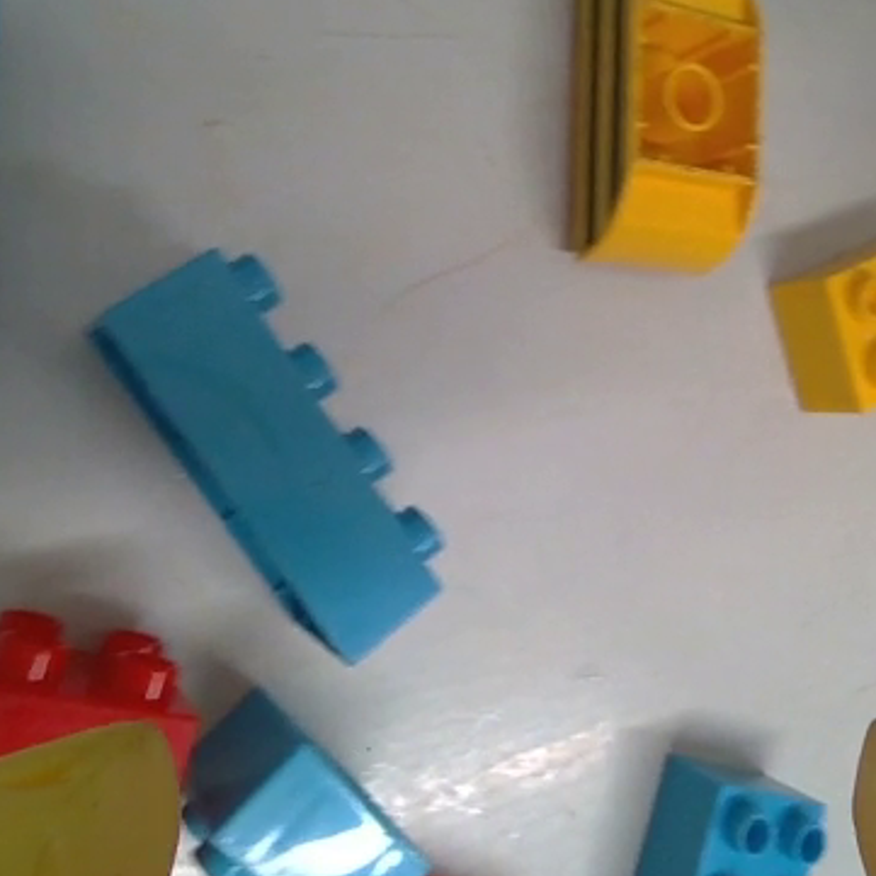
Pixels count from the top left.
From the camera's point of view, which way should the gripper move to get away from the light blue plastic studded brick @ (731, 848), left or right?
A: left
B: right

A

Coming at the light blue plastic studded brick @ (731, 848) from the side opposite the gripper: is that from the left or right in the image?
A: right
B: left

A

Suppose you stand behind the camera facing the same way. Which shoulder, left or right, is the light blue lego @ (231, 399) farther from?
A: right
B: left

A

If the red lego @ (30, 690) tows the light blue lego @ (231, 399) behind it, which way is the pair heading in the image, left or right?
A: right
B: left

B

With a dark bar growing down from the image's top, would the light blue lego @ (231, 399) stay uncovered longer than the red lego @ (30, 690)?
A: no
B: yes

A

Ignoring the half of the frame that the red lego @ (30, 690) is missing from, which half remains to look at, right or left?
A: right
B: left

B

